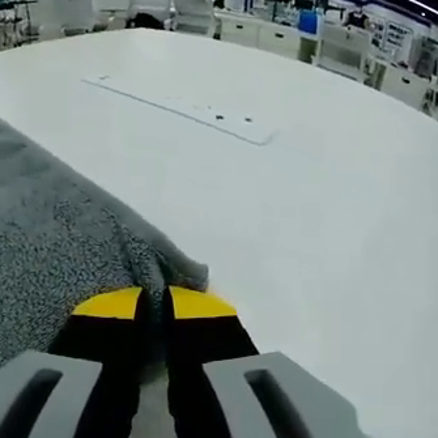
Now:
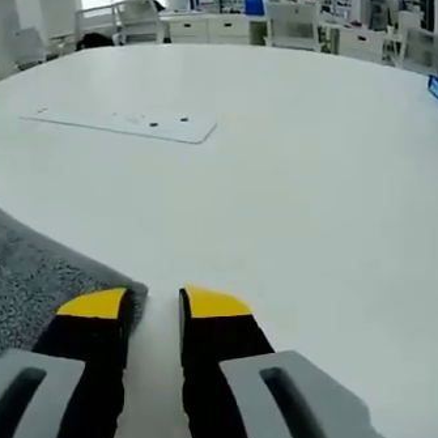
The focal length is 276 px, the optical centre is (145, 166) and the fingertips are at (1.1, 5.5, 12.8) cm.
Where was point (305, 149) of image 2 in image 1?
[351, 173]
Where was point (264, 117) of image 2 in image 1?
[318, 135]
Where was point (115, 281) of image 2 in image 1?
[180, 260]
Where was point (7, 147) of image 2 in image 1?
[69, 105]
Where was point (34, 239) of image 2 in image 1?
[108, 203]
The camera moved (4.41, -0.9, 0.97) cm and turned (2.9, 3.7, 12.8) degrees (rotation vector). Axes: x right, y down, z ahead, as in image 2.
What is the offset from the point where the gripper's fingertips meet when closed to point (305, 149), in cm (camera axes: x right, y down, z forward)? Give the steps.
Same point in image 1: (351, 173)
Lens distortion: too large to triangulate
Depth ≈ 21.9 cm
Right of the camera ≈ 14.4 cm
Down from the camera ≈ -1.5 cm
From the fingertips = (right, down, depth) - fingertips = (14.4, -1.5, 21.9) - (1.1, 5.5, 12.8) = (13.3, -7.0, 9.1) cm
Is that point where the fingertips would close? no
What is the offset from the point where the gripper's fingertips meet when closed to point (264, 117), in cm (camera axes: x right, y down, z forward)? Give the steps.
Same point in image 1: (318, 135)
Lens distortion: too large to triangulate
Depth ≈ 28.5 cm
Right of the camera ≈ 13.3 cm
Down from the camera ≈ -5.5 cm
From the fingertips = (right, down, depth) - fingertips = (13.3, -5.5, 28.5) - (1.1, 5.5, 12.8) = (12.2, -11.0, 15.7) cm
Is that point where the fingertips would close? no
